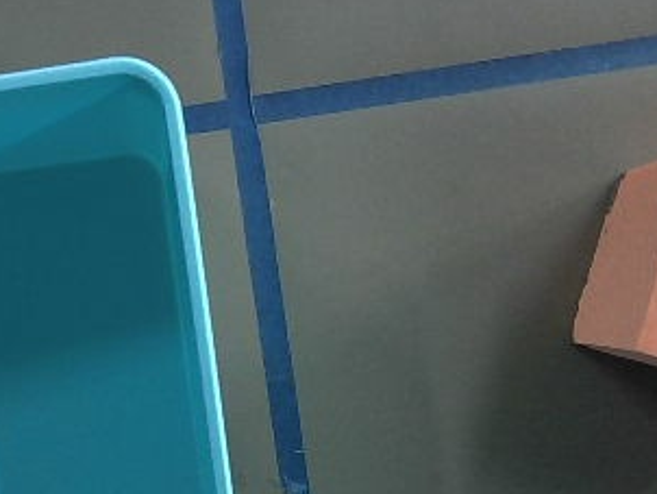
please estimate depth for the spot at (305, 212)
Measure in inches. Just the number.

14.2

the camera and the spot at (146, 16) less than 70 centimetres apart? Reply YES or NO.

YES

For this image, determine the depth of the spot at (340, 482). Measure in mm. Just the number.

358

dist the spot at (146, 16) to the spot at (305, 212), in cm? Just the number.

8.8

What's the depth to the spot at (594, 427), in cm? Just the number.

36.8

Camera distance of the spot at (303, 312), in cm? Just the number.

35.8

